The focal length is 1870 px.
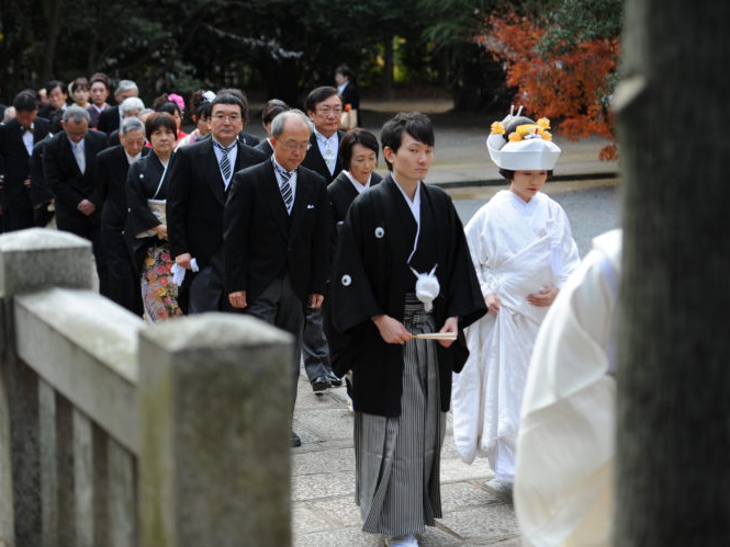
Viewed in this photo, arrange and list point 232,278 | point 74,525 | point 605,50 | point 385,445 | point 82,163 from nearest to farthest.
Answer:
point 74,525 → point 385,445 → point 232,278 → point 82,163 → point 605,50

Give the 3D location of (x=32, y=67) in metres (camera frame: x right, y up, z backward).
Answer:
(-6.66, 4.13, -37.31)

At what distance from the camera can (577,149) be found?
36.7m

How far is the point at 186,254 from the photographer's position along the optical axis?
10.9m

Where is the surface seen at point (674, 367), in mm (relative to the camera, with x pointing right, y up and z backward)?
(458, -140, -2769)

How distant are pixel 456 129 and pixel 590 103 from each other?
1641 centimetres

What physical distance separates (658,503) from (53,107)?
20667 millimetres

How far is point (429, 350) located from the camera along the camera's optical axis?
8.05 metres

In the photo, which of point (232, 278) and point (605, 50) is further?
point (605, 50)

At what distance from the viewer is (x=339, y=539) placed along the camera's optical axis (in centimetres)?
792

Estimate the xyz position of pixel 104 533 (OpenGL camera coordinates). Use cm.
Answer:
(-62, -62, -443)

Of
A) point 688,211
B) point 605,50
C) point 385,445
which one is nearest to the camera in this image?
point 688,211

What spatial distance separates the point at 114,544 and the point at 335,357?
3870 mm

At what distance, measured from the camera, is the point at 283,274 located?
32.8 feet

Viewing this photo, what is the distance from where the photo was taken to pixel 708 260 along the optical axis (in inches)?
106

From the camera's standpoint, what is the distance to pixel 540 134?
922 cm

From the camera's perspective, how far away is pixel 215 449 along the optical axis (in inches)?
127

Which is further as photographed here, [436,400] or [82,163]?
[82,163]

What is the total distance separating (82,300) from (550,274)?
4665 mm

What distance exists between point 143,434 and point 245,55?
46.8m

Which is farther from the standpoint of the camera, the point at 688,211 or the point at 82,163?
the point at 82,163

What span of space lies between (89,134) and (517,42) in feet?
42.0

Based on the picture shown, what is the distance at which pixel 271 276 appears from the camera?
9.90 metres
